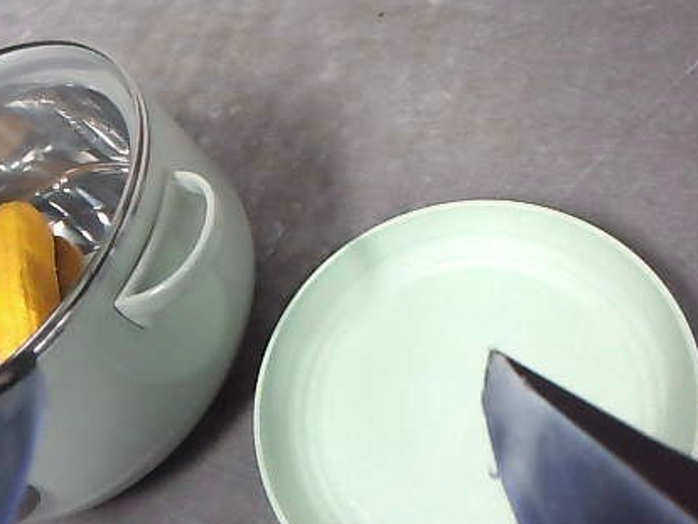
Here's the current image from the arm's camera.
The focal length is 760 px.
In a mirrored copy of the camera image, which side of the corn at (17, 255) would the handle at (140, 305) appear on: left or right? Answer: left
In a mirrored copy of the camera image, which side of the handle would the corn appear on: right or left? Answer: right
